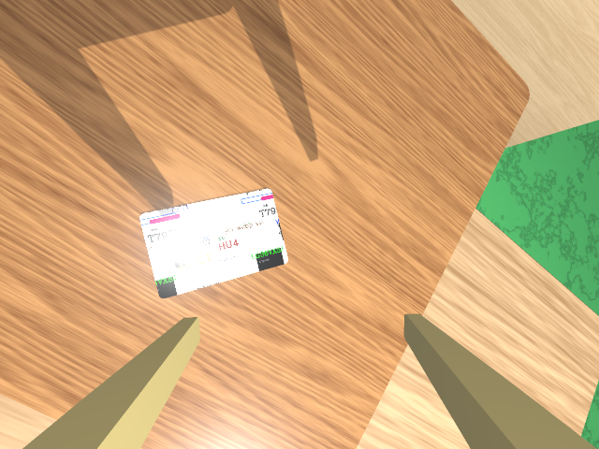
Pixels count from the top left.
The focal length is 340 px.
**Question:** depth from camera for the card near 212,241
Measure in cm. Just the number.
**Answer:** 22.1

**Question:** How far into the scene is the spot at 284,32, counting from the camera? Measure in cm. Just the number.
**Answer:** 24.9

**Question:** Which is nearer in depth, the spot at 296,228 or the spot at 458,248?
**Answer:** spot at 296,228

